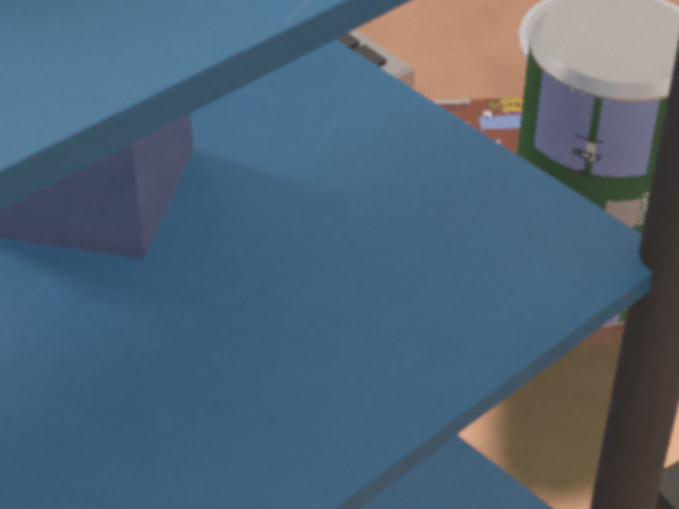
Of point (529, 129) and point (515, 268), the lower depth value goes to point (515, 268).
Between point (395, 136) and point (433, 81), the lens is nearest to point (395, 136).
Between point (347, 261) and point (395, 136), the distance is 2.3 inches.
